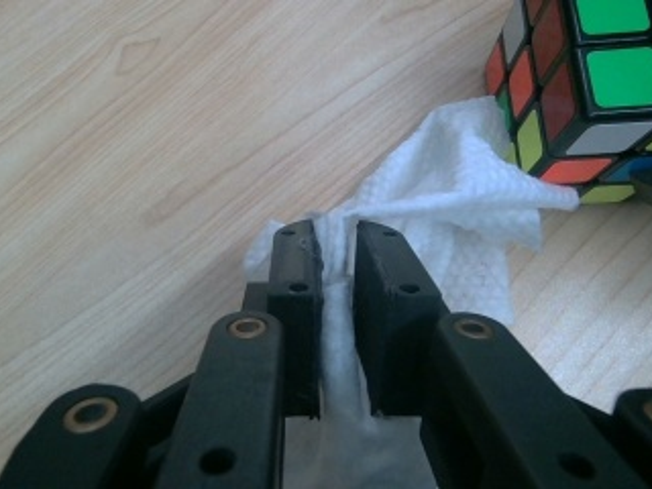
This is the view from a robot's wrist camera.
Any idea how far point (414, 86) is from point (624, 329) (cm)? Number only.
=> 11
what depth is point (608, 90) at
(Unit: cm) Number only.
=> 10
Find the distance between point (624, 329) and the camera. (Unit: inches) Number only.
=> 6
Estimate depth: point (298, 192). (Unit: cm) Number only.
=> 15
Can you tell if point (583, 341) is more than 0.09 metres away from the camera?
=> Yes
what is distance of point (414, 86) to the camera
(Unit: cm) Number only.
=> 16
